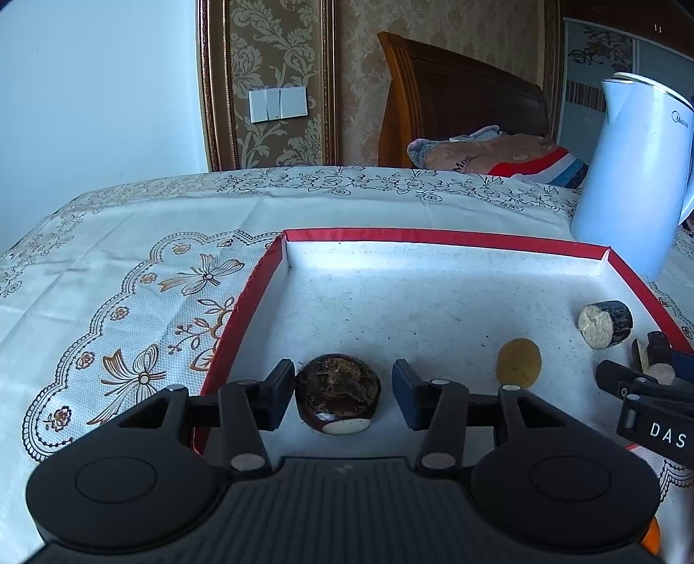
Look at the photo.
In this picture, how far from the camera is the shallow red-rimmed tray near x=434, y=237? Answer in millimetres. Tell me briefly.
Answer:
251 mm or so.
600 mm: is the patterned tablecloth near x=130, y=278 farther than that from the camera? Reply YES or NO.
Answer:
NO.
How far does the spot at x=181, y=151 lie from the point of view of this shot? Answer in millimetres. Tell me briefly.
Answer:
Roughly 704 mm from the viewpoint.
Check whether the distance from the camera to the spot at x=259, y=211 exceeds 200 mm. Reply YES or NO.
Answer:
YES.
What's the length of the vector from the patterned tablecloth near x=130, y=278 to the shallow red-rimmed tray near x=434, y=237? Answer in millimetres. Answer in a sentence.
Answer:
My estimate is 277 mm.
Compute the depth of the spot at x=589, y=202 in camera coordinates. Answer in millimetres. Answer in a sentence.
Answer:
I'd say 297 mm.
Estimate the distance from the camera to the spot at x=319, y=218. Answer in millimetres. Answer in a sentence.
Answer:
That's 351 mm.
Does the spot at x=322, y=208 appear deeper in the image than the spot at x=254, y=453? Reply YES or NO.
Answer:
YES.
